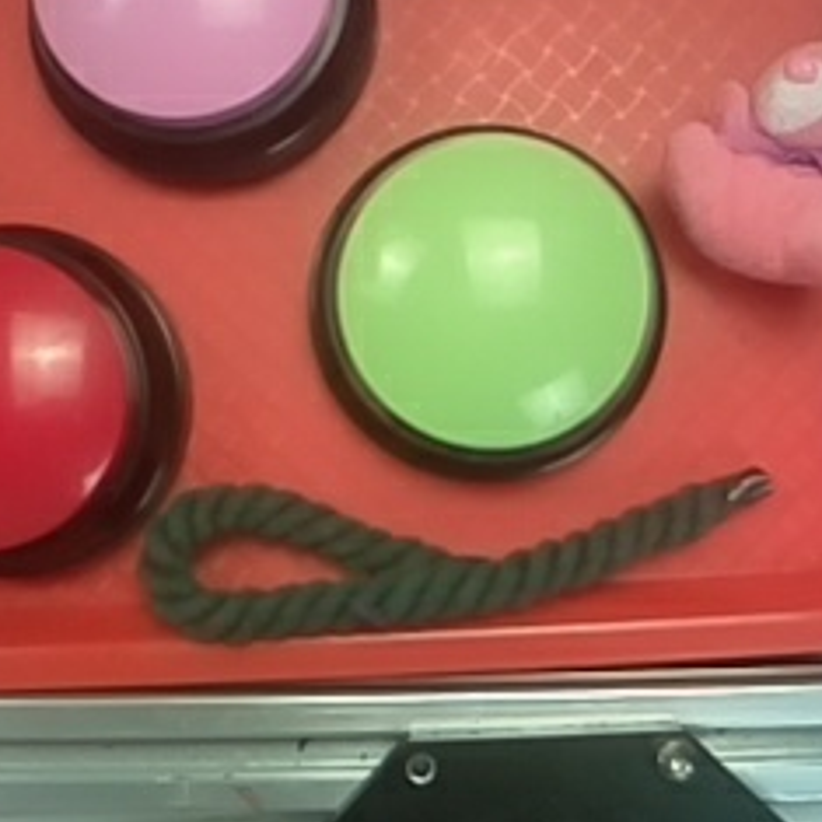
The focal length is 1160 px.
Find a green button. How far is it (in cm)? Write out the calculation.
Location: (494, 295)
Edges: (489, 127), (489, 477)
Size in the image = 477 - 127 = 350 px
Actual size ~ 8.2 cm
Depth = focal length * actual size / size in the image = 1160 * 8.2 / 350 = 27.2 cm
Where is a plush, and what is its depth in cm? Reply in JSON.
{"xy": [802, 145], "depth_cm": 27.0}
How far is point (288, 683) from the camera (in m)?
0.290
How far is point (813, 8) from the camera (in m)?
0.301
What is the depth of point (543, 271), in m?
0.264
